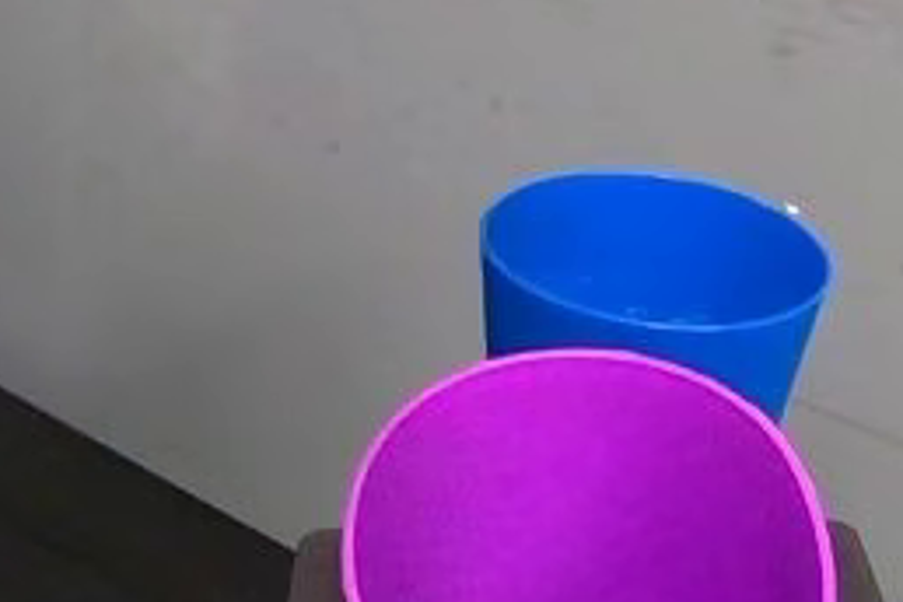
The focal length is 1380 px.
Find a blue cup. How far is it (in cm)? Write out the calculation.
Position in the image: (694, 274)
Opposite edges: (483, 242), (814, 315)
Span in the image = sqrt((814 - 483)^2 + (315 - 242)^2) = 339 px
Actual span ≈ 6.2 cm
Depth = focal length * actual span / span in the image = 1380 * 6.2 / 339 = 25.2 cm
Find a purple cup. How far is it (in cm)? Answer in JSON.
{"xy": [586, 554], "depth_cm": 16.8}
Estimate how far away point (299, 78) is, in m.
0.755
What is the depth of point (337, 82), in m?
0.739
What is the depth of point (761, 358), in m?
0.230
